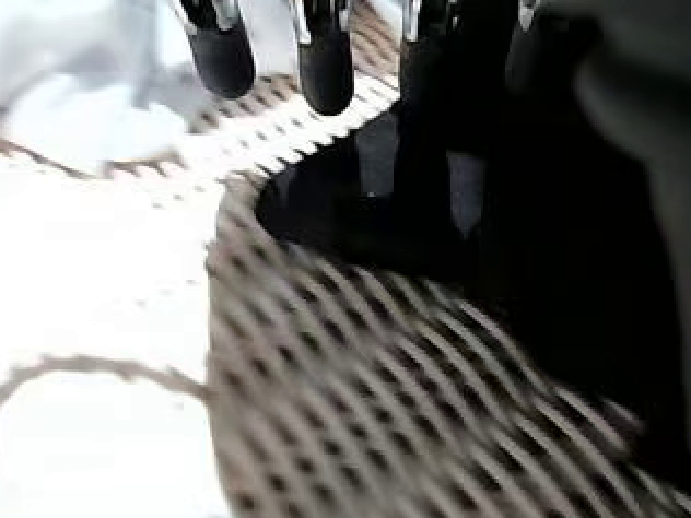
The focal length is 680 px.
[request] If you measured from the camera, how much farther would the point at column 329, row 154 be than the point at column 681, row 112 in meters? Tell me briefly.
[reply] The gap is 0.155 metres.
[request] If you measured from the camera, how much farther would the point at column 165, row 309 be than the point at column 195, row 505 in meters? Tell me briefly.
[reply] The gap is 0.033 metres.
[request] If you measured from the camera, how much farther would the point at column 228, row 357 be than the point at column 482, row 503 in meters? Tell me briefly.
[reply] The gap is 0.024 metres.
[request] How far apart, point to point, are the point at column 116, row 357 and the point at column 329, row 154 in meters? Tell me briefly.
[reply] Around 0.088 metres, point to point.
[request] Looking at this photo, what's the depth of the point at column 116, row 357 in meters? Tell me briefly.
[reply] 0.175 metres, roughly.
